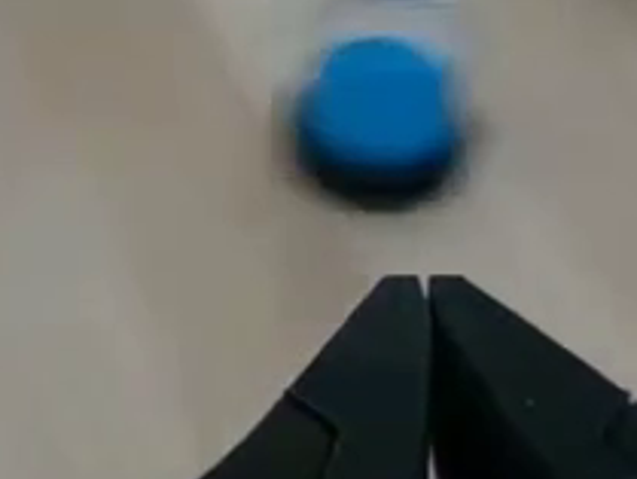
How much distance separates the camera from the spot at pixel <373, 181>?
0.22 metres
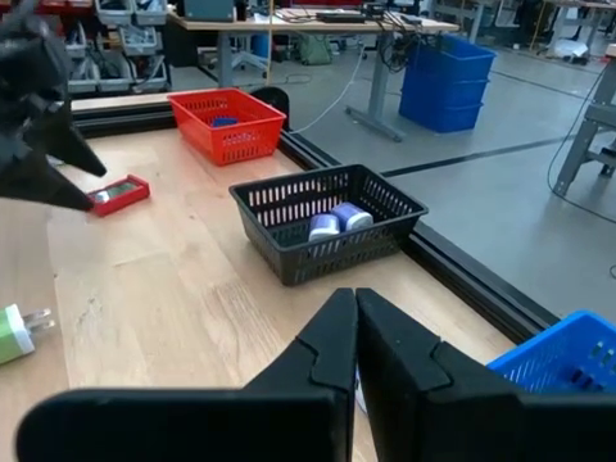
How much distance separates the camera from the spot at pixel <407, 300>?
0.35 metres
